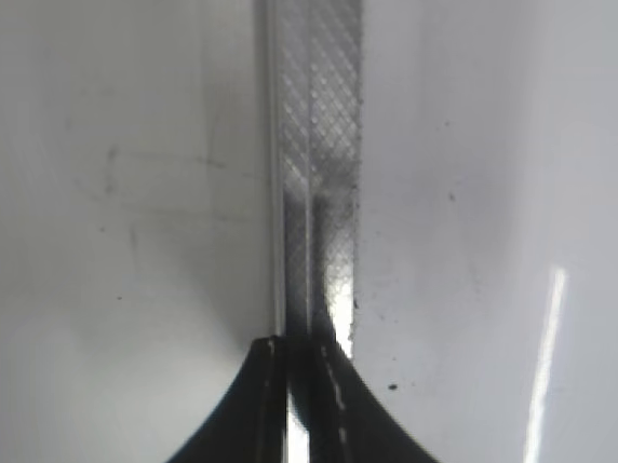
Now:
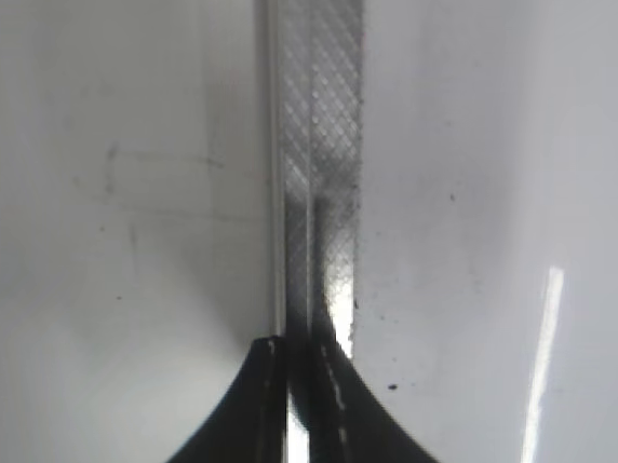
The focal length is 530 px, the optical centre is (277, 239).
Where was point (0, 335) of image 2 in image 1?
[1, 335]
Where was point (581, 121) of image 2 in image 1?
[581, 121]
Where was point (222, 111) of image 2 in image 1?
[220, 112]
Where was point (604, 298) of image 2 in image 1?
[605, 299]
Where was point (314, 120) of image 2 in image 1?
[313, 120]
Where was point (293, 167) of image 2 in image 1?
[292, 167]
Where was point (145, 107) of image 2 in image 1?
[144, 108]
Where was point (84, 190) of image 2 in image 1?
[84, 191]
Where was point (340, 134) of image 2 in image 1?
[339, 134]
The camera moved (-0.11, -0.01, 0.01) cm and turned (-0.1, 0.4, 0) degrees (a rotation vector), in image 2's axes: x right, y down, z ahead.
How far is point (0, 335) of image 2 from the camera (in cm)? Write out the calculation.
In image 1: (1, 335)
Lens distortion: small
Without the rotation = (1, 335) rotated by (0.1, -0.4, 0) degrees = (-4, 334)
Disparity in x = -4 − 0 = -4 px, too small to triangulate
Depth ≈ 11.7 cm
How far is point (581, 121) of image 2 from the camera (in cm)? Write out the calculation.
In image 1: (581, 121)
Lens distortion: small
Without the rotation = (581, 121) rotated by (0.1, -0.4, 0) degrees = (576, 120)
Disparity in x = 576 − 581 = -5 px, too small to triangulate
Depth ≈ 11.6 cm
